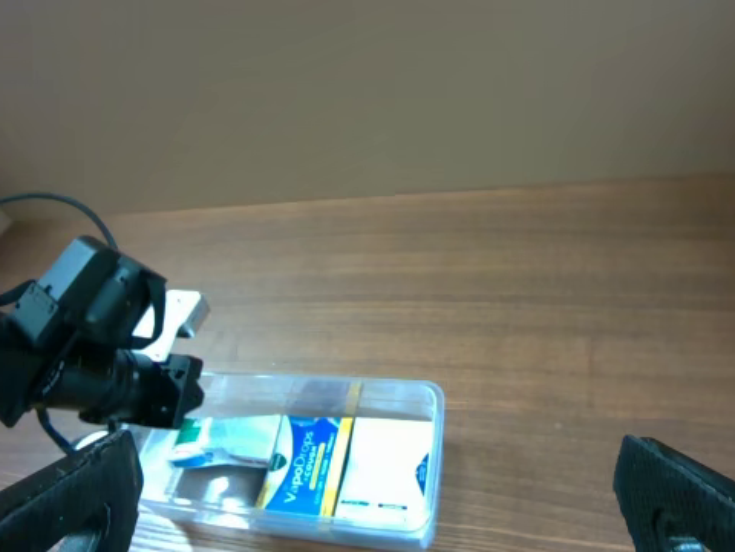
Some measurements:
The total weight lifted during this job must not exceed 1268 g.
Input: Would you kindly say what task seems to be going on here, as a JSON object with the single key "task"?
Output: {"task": "picking or placing small packages in a clear plastic container"}
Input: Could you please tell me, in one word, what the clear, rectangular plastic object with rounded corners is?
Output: Container
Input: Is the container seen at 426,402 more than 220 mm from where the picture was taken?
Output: Yes
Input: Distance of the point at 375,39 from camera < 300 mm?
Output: No
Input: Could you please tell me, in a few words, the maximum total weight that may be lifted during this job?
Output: No more than 1268 g
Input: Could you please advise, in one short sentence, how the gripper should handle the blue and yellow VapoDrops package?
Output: Grip it gently by its opposite sides so it isn't crushed.
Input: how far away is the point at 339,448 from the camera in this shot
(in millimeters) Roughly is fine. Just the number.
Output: 490
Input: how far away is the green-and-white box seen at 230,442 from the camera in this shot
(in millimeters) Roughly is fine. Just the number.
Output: 524
